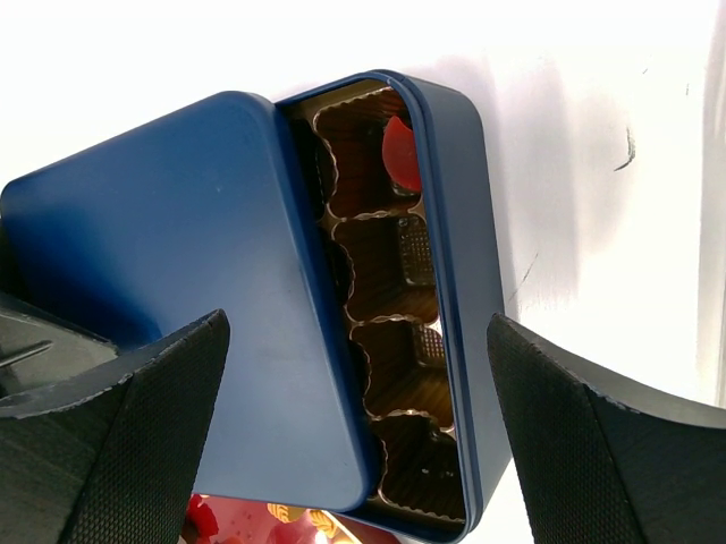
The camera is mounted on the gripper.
- Dragging a cursor across the photo from the left edge to the right edge, which would it pass first, the blue lid at column 212, row 170 or the brown gridded insert at column 374, row 221?
- the blue lid
- After giving the photo a quarter turn to the left, is the gripper below or above the blue lid at column 212, row 170?
- above
- Which way must the camera pan, right or left, for the square dark-blue metal tin at column 245, row 204 to leave the frame without ever passing the middle?
- right
- Would the square dark-blue metal tin at column 245, row 204 have to move rightward in the picture to reach its centre?
- yes
